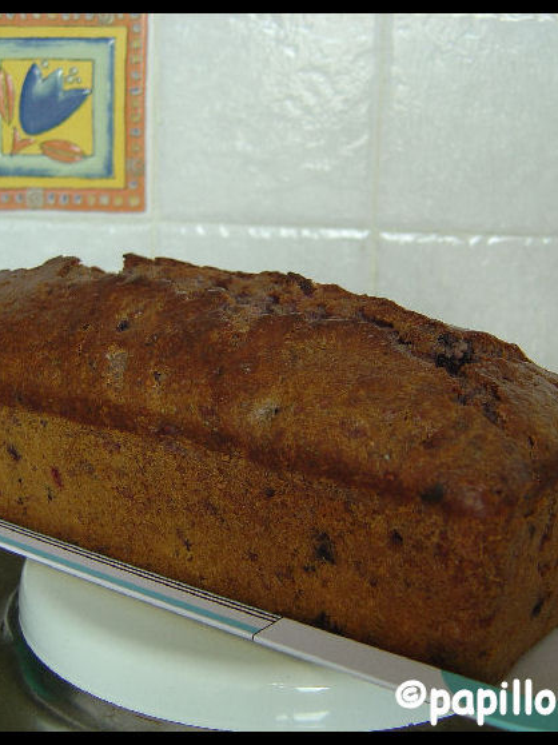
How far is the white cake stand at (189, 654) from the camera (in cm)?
32.3
